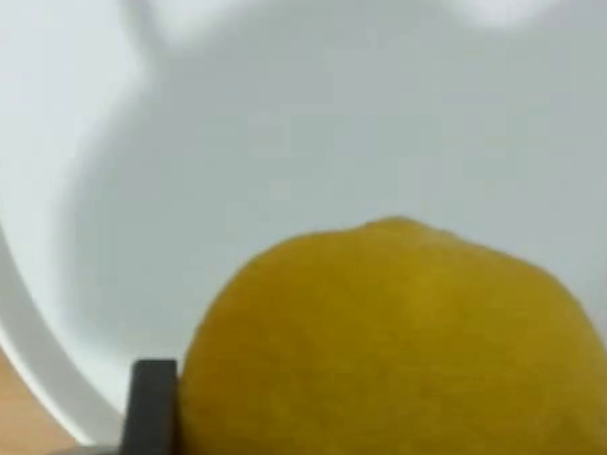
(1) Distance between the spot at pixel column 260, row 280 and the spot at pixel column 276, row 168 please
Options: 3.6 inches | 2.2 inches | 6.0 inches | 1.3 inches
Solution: 6.0 inches
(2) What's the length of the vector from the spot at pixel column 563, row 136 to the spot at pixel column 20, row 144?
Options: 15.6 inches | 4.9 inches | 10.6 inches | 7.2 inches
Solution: 7.2 inches
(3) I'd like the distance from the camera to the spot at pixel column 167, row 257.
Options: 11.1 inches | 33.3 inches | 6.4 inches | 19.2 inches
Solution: 11.1 inches
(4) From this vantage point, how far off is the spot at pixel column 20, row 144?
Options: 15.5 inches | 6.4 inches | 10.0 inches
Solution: 10.0 inches
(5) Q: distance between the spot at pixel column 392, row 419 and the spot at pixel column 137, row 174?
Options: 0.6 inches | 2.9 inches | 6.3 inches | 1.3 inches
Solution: 6.3 inches
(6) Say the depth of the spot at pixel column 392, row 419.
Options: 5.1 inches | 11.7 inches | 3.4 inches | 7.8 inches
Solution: 5.1 inches
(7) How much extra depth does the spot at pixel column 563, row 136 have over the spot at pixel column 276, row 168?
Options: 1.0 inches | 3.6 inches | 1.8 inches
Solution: 1.8 inches
